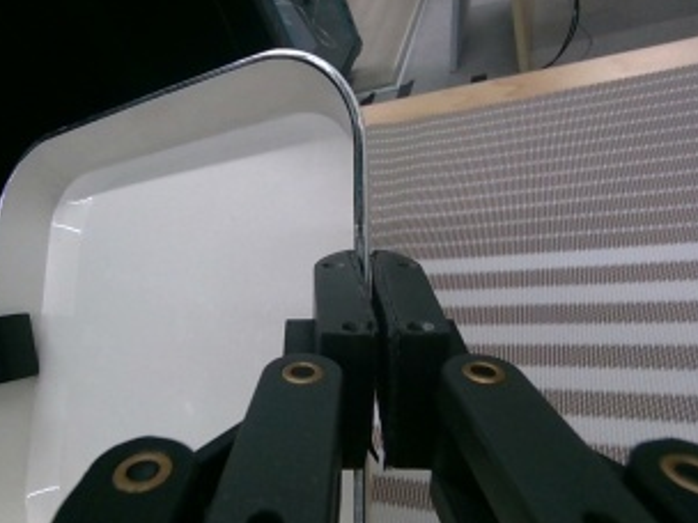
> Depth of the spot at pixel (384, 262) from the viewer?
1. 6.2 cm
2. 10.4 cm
2
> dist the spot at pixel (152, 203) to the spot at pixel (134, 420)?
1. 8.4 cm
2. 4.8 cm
1
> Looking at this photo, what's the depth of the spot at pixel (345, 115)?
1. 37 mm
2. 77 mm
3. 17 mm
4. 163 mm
4
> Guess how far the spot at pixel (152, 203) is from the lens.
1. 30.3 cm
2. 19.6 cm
2
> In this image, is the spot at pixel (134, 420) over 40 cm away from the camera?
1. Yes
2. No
2
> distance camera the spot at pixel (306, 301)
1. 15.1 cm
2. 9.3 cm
1
